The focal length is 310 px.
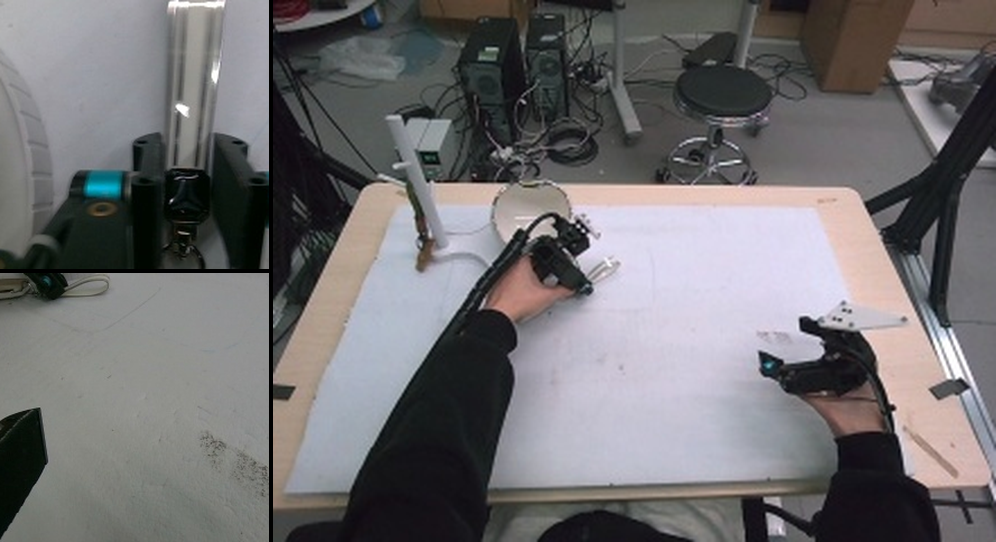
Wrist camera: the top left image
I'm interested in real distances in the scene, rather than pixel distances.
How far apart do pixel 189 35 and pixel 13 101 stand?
2.60 inches

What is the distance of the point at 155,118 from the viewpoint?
0.10 m

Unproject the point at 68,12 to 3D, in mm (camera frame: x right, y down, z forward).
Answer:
(-25, -47, 123)

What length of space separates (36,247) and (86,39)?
81mm

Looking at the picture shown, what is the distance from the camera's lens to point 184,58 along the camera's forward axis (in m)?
0.10

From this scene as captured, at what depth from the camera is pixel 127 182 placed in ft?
0.27

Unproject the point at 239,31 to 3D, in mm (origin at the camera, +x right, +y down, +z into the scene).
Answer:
(40, -39, 116)

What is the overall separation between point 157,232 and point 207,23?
6.5cm

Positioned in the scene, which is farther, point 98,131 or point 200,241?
point 98,131

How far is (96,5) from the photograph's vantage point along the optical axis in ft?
0.40

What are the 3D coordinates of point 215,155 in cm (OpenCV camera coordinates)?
(2.3, 0.6, 8.9)

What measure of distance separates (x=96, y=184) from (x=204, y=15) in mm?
62

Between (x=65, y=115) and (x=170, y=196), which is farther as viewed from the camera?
(x=65, y=115)

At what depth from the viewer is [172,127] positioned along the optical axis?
0.307 feet

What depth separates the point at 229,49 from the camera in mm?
110

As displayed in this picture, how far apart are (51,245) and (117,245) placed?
1.6 cm

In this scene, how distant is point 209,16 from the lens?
97mm

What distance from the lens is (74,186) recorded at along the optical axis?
8.4 cm

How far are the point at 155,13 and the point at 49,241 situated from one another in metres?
0.09

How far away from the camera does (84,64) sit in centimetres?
11.9

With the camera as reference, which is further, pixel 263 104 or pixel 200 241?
pixel 263 104
